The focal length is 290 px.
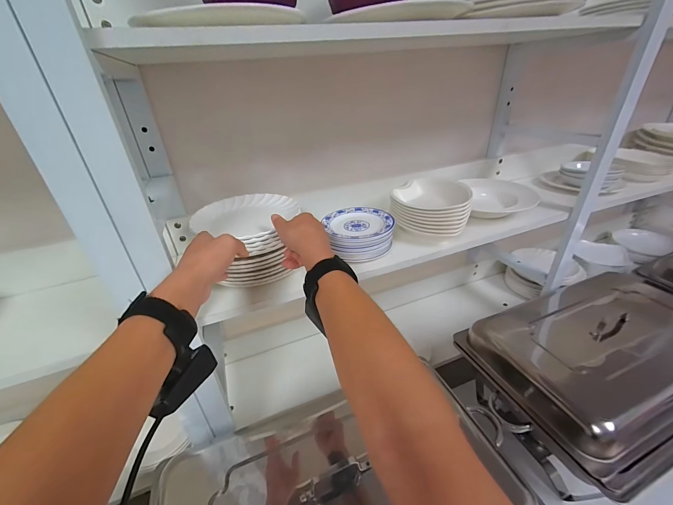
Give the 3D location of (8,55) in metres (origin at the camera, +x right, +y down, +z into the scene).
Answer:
(-0.284, -0.171, 0.255)

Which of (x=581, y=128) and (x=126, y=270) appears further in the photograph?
(x=581, y=128)

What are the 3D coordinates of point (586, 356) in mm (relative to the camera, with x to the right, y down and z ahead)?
(875, 362, 1028)

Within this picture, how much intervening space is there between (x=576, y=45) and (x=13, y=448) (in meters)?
1.03

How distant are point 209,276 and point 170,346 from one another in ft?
0.30

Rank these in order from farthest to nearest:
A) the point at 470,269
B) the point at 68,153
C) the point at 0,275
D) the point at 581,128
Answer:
the point at 470,269
the point at 581,128
the point at 0,275
the point at 68,153

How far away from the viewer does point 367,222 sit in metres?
0.61

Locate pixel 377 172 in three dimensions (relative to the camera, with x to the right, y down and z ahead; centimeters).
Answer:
(12.7, -24.5, 90.2)

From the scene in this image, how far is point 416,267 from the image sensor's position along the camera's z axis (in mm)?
1136

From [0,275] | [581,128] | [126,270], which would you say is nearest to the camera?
[126,270]

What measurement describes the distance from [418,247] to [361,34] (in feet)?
1.22

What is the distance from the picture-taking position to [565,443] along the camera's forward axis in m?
0.49

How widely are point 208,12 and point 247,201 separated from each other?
0.32m

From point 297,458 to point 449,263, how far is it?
2.617ft

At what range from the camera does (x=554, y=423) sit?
52.8cm

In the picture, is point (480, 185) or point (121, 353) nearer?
point (121, 353)

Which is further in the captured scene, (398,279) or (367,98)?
(398,279)

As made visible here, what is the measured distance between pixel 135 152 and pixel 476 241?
706 millimetres

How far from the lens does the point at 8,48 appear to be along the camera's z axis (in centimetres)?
25.3

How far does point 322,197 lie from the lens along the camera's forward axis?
829mm

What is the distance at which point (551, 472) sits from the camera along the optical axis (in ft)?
2.06

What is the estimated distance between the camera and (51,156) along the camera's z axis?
0.973 feet

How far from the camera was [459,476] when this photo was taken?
0.18m
